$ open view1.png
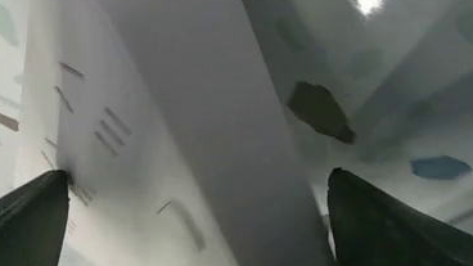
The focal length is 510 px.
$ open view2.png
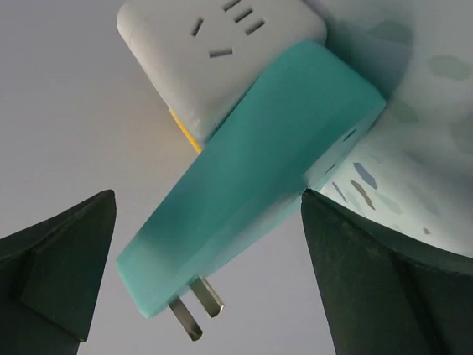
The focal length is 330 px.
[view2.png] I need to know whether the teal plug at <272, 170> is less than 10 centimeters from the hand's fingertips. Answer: yes
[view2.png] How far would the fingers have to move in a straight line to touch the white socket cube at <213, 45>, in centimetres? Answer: 7.0 centimeters
